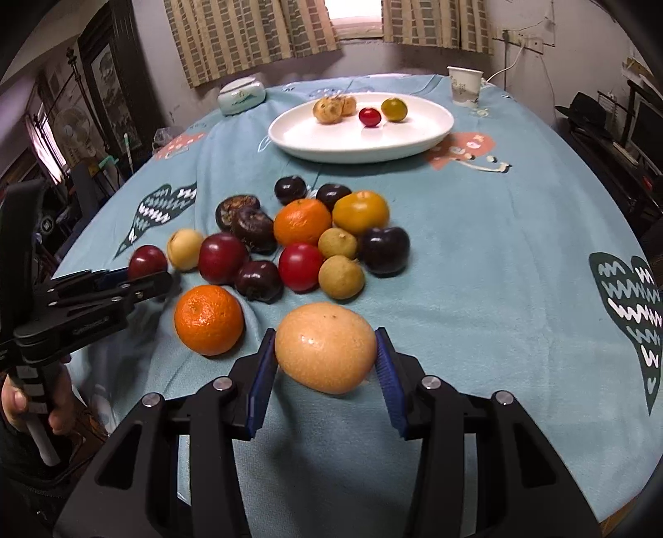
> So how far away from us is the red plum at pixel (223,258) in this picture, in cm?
17.1 cm
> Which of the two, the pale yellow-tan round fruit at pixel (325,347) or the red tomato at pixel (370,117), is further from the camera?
the red tomato
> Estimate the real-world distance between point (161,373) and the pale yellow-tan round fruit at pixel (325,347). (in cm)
13.4 cm
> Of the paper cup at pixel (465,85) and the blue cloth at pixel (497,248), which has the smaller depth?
the blue cloth
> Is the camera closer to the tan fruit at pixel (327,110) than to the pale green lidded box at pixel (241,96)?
yes
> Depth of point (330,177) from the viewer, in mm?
259 mm
